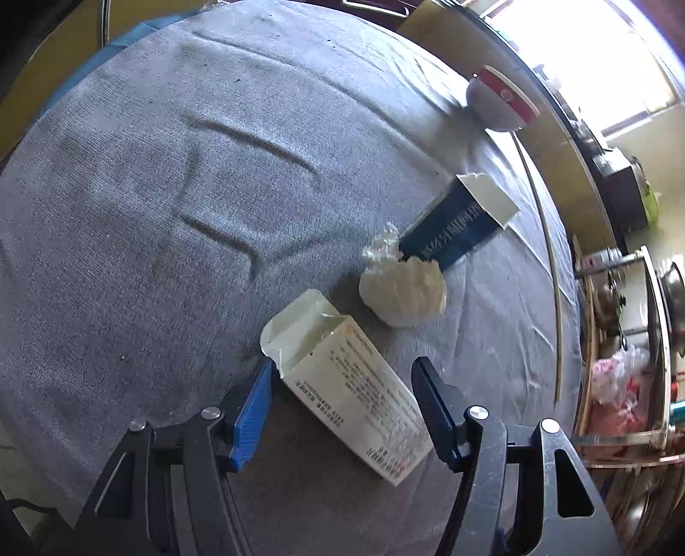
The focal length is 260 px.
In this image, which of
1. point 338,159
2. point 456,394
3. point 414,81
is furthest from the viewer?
point 414,81

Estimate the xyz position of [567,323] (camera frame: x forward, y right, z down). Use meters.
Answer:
(0.338, 0.402, 0.052)

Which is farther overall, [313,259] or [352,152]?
[352,152]

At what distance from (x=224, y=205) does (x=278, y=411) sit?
0.113m

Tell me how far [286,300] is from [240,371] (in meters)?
0.043

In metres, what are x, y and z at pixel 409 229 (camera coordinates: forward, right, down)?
(0.149, 0.040, -0.038)

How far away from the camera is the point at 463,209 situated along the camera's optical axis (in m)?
0.119

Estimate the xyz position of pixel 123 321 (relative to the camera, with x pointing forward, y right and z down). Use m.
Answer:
(0.093, -0.105, 0.013)

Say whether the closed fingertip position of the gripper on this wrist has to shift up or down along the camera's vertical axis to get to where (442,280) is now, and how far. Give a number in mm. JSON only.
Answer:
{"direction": "up", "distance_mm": 42}

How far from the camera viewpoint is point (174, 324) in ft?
0.347

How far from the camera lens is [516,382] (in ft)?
0.723

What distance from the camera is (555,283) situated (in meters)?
0.325

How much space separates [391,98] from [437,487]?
366 mm

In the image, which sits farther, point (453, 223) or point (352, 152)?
point (352, 152)

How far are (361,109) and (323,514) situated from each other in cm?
30.8

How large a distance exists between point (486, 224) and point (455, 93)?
1.246 ft

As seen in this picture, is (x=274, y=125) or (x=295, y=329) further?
(x=274, y=125)

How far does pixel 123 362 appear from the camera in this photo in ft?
0.293

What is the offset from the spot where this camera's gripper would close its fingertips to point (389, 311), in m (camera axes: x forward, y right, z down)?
(0.006, 0.025, -0.025)

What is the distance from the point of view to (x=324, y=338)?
120 mm

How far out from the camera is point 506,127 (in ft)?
0.948

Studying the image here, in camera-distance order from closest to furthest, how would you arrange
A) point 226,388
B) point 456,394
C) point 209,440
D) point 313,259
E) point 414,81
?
point 209,440, point 456,394, point 226,388, point 313,259, point 414,81

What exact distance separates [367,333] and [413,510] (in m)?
0.144

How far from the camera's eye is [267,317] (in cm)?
12.7

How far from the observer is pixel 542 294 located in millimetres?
290

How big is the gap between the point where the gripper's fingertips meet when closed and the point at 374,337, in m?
0.031

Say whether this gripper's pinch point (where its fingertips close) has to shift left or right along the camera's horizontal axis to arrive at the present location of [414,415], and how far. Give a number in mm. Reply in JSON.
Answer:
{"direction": "right", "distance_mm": 41}
